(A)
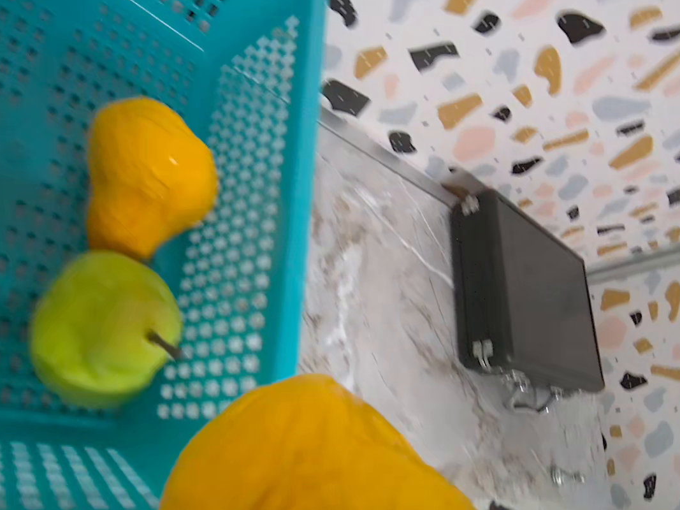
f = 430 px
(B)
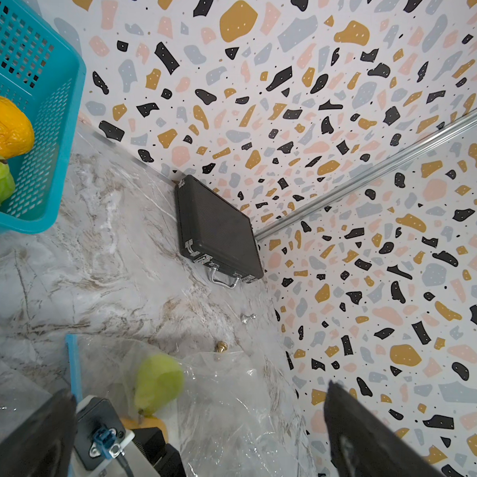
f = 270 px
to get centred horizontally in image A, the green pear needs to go right.
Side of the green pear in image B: left.
